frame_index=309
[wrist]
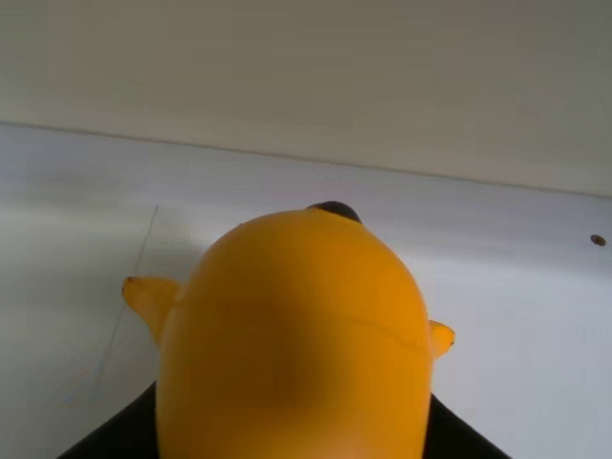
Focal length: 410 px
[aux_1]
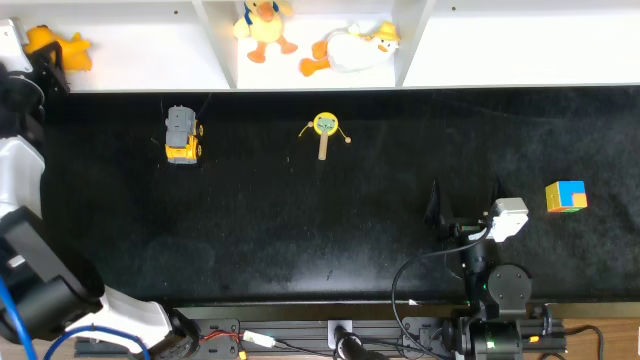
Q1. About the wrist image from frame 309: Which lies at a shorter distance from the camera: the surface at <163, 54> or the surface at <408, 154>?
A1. The surface at <163, 54>.

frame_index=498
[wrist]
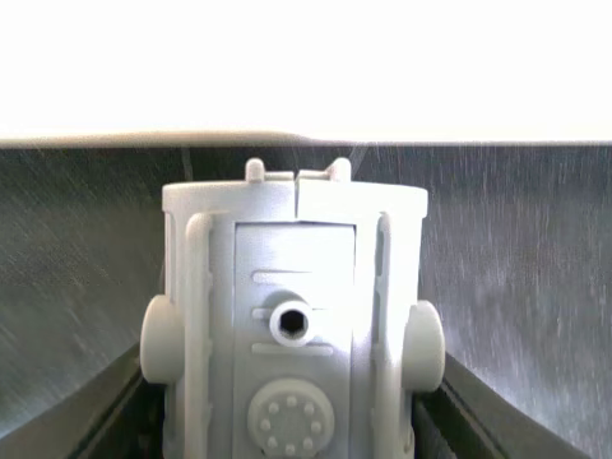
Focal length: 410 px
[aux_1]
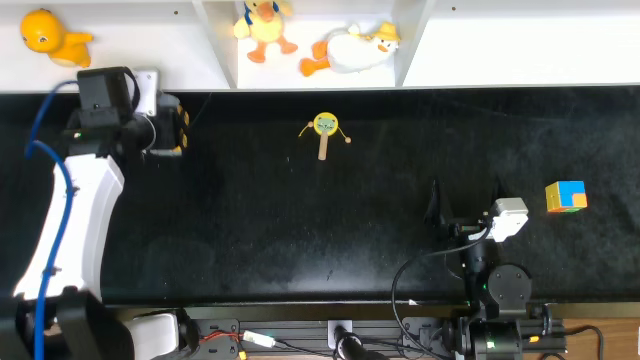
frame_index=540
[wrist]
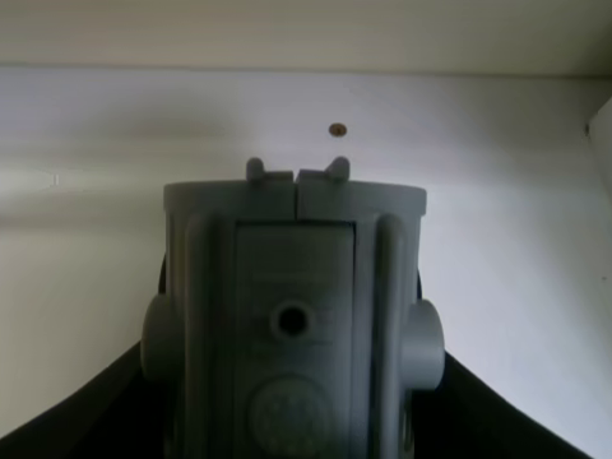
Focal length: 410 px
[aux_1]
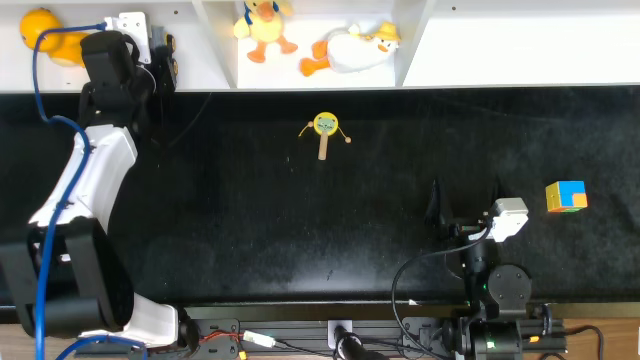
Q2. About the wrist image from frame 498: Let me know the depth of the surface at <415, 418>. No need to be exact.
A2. ~3 in.

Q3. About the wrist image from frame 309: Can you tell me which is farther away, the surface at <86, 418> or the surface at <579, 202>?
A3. The surface at <579, 202>.

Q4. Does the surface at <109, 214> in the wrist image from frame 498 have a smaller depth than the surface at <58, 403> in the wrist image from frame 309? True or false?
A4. False.

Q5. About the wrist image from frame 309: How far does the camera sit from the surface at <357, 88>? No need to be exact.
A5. ~8 in.

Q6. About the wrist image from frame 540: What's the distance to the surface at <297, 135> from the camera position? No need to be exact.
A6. ~7 in.

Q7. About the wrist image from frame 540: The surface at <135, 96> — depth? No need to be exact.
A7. ~7 in.

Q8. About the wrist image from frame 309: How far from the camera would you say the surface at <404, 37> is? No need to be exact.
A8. ~7 in.

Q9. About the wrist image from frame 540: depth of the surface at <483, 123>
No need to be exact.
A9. ~7 in.

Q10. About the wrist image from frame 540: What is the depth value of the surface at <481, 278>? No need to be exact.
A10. ~6 in.

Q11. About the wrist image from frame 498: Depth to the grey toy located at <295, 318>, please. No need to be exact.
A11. ~3 in.

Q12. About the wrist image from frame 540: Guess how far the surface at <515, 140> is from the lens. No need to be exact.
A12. ~7 in.

